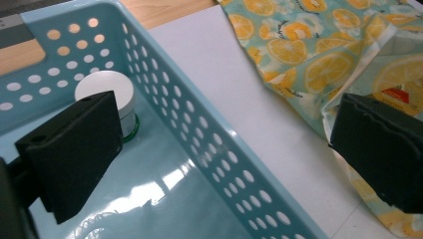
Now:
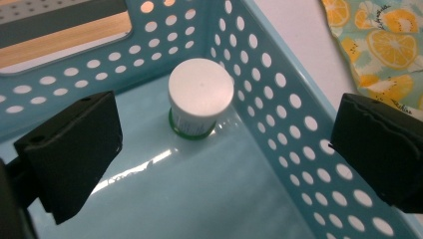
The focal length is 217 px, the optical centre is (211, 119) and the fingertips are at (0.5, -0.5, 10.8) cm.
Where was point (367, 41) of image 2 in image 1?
[267, 47]
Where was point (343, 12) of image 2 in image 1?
[248, 28]
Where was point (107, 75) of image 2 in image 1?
[32, 96]
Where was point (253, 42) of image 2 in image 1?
[144, 52]
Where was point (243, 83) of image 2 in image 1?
[152, 88]
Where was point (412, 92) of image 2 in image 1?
[297, 79]
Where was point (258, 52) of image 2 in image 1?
[149, 59]
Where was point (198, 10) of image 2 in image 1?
[105, 35]
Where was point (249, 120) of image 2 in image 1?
[166, 120]
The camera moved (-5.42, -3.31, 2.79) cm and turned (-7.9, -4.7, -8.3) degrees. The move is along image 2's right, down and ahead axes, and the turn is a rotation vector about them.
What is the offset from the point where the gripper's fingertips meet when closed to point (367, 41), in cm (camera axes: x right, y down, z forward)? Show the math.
In image 1: (267, 47)
Lens distortion: small
With the camera's turn undone = (267, 47) rotated by (7.9, 4.7, 8.3) degrees = (303, 21)
Shift in x = 303 − 367 = -64 px
Pixels from centre = 303 − 211 = 92 px
Depth = (focal length × move right − pixels from centre × move ahead) ÷ shift = (217 × (-5.42) − 92 × 2.79) ÷ (-64) = (-1176.14 − 256.68) ÷ (-64) = -1432.82 ÷ (-64) = 22.4 cm
Right of the camera ≈ 16.3 cm
Down from the camera ≈ -8.2 cm
Offset = (right, down, depth) − fingertips = (16.3, -8.2, 22.4) − (0.5, -0.5, 10.8) = (15.8, -7.7, 11.6) cm
Would closing now pinch that exact spot? no
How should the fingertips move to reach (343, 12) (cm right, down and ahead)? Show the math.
In image 1: (248, 28)
Lens distortion: small
With the camera's turn undone = (248, 28) rotated by (7.9, 4.7, 8.3) degrees = (286, -3)
Shift in x = 286 − 343 = -57 px
Pixels from centre = 286 − 211 = 75 px
Depth = (focal length × move right − pixels from centre × move ahead) ÷ shift = (217 × (-5.42) − 75 × 2.79) ÷ (-57) = (-1176.14 − 209.25) ÷ (-57) = -1385.39 ÷ (-57) = 24.3 cm
Right of the camera ≈ 14.9 cm
Down from the camera ≈ -12.2 cm
Offset = (right, down, depth) − fingertips = (14.9, -12.2, 24.3) − (0.5, -0.5, 10.8) = (14.4, -11.7, 13.5) cm
Would closing now pinch that exact spot? no
